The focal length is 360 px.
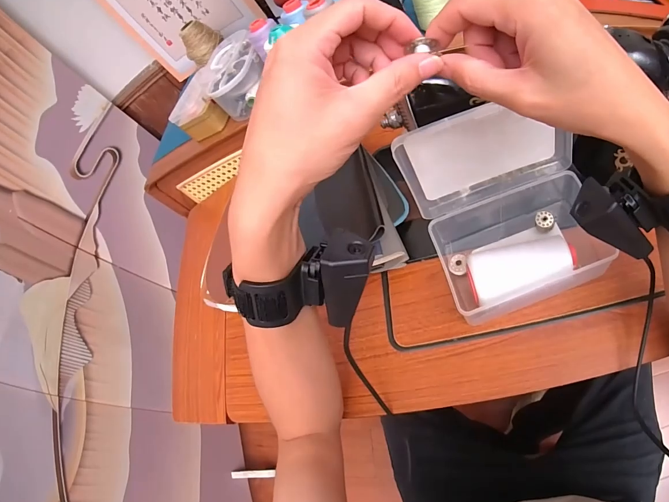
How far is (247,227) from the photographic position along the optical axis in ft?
0.606

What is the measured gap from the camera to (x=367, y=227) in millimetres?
363

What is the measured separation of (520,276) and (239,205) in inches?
9.85

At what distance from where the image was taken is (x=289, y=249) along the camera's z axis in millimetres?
214

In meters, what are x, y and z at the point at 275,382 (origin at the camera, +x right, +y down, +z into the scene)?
(-0.048, 0.101, 0.262)

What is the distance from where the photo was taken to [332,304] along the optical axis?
0.246 m

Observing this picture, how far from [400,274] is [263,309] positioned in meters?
0.225

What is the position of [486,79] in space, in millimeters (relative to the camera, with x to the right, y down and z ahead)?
(71, -89, 152)

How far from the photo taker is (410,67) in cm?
16.4

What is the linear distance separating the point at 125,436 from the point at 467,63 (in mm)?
1065

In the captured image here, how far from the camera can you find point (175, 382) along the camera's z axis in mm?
549

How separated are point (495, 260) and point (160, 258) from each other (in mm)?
987

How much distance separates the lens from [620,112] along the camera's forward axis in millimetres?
115

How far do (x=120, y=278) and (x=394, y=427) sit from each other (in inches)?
33.74

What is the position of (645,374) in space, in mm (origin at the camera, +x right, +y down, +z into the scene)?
(495, 189, 380)

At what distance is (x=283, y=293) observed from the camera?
0.217 meters

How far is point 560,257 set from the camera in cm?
28.2
